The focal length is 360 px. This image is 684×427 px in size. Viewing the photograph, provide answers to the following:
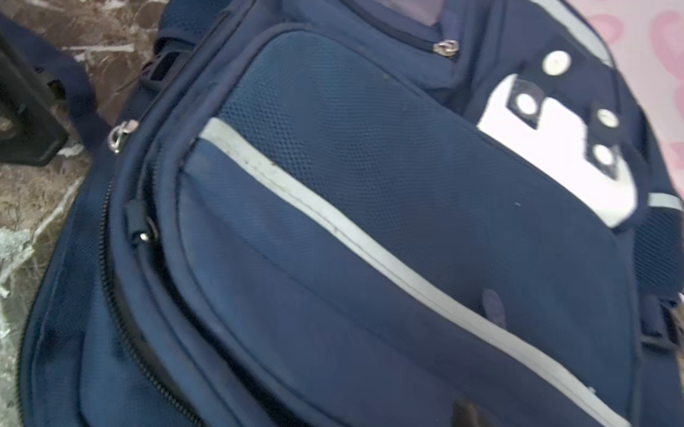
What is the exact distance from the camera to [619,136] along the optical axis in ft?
0.82

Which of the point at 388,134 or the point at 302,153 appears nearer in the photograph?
the point at 302,153

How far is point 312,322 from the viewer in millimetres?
120

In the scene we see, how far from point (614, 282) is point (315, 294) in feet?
0.59

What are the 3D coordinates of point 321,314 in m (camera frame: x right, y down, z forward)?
(-0.007, 0.031, 0.124)

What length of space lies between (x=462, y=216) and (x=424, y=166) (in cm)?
2.8

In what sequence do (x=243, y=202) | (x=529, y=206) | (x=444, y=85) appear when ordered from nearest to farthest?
(x=243, y=202)
(x=529, y=206)
(x=444, y=85)

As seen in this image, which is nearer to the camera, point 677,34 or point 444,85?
point 444,85

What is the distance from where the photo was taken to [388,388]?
0.12 metres

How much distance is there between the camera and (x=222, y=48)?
0.16 metres

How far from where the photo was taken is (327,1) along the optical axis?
208 mm

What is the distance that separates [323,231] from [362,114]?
0.195 ft

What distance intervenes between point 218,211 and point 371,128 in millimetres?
79

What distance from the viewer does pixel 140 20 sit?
259 mm

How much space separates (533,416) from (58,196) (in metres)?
0.26

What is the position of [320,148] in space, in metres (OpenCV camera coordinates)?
(-0.009, -0.026, 0.151)

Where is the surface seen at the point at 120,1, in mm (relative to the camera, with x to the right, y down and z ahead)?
(-163, -147, 260)

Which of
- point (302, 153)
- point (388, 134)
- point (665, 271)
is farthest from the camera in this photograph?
point (665, 271)

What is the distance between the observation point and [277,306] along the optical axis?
4.59 inches

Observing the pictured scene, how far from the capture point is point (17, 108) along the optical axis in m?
0.12

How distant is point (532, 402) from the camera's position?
0.15 m

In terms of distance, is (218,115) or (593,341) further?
(593,341)

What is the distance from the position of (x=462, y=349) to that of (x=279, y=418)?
0.247 ft
